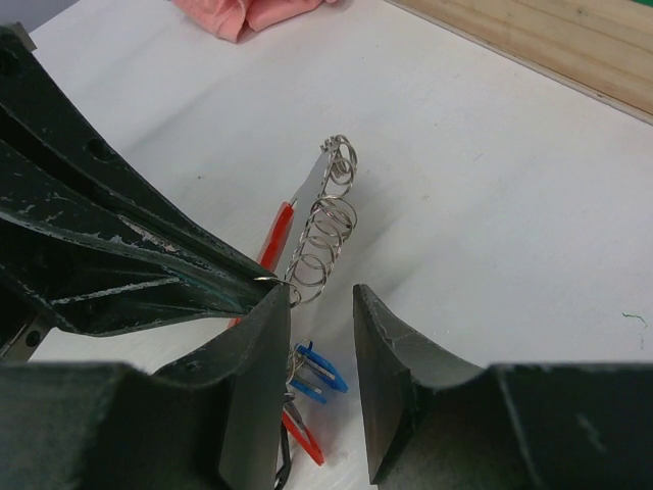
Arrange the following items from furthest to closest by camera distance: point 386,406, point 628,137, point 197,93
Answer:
point 197,93 > point 628,137 > point 386,406

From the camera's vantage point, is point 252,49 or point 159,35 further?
point 159,35

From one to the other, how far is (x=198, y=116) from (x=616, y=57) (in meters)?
0.290

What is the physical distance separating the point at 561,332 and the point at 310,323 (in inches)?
5.17

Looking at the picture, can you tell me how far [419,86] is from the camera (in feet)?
0.945

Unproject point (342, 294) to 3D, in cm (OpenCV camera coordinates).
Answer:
(0.9, 2.8, 23.4)

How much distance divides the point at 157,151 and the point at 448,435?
1.080 ft

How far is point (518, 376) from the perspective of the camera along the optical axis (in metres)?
0.033

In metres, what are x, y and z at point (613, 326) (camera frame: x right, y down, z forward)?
(0.142, 0.039, 0.195)

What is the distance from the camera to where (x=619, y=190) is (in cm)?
22.3

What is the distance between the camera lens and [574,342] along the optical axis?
19.5 centimetres

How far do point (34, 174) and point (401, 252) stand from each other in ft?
0.589

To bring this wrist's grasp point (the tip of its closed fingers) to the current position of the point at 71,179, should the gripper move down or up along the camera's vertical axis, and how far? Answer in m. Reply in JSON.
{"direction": "up", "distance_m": 0.038}

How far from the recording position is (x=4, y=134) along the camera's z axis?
0.113 m

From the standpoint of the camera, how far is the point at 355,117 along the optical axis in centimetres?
28.9

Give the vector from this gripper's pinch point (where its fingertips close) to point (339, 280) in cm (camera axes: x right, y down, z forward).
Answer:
(0.9, 0.3, 8.8)

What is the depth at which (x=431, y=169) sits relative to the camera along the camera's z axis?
0.839 ft

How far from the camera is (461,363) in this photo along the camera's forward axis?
76mm

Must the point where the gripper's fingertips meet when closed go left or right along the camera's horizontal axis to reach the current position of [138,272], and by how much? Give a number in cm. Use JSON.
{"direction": "left", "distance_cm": 6.5}

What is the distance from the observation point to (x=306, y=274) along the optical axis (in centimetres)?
24.3

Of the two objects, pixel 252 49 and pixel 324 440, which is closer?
pixel 324 440

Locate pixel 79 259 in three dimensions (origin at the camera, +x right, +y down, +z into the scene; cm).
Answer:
(-8.9, 0.5, 14.3)

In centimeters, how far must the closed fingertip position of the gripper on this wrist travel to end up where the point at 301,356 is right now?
8.1

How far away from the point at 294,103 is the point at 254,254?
0.424 feet

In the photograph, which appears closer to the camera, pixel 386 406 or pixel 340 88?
pixel 386 406

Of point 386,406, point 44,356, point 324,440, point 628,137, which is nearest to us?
point 386,406

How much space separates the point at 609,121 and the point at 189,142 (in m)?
0.293
